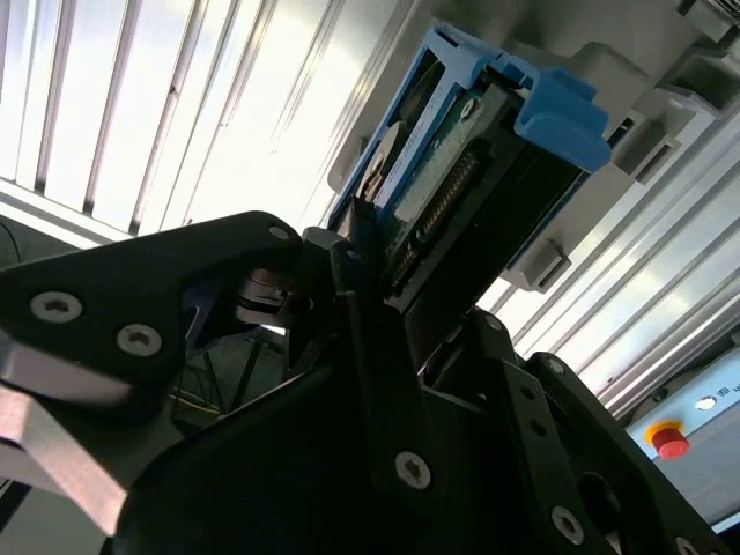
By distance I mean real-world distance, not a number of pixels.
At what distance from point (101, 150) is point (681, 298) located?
1.689ft

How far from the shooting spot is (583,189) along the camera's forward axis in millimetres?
356

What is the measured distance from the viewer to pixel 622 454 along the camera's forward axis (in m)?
0.10

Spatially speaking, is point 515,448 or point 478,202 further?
point 478,202

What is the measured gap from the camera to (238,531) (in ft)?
0.18

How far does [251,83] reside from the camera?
1.087 ft

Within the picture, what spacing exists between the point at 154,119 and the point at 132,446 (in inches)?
13.54

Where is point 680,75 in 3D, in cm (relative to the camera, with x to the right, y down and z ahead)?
(21.0, -13.4, 30.4)

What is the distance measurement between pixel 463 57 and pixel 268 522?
0.411ft

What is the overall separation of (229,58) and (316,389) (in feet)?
1.02

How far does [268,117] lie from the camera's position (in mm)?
344

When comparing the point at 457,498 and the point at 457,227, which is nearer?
the point at 457,498

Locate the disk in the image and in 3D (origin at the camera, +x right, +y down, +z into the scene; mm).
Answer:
(457,161), at (21, -27, 109)

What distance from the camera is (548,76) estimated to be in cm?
9.5

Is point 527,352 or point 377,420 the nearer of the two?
point 377,420

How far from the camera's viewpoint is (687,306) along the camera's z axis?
16.42 inches

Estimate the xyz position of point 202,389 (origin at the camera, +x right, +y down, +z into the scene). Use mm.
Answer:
(-587, 405, 1628)

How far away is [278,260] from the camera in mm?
105
